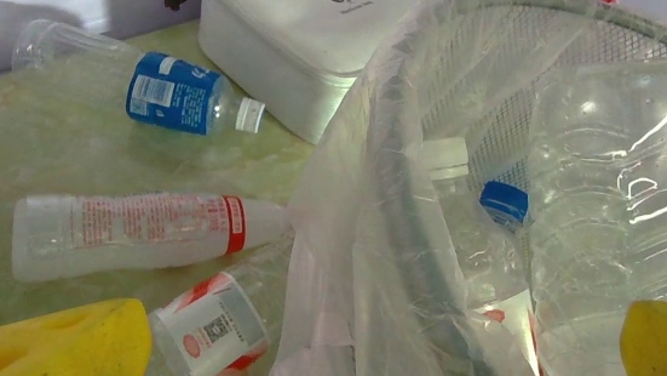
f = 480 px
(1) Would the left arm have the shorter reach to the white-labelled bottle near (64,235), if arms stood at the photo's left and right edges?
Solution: yes
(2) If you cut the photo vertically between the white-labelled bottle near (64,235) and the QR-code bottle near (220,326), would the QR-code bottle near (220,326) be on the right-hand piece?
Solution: yes
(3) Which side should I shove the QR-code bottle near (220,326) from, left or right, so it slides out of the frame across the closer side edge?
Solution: right
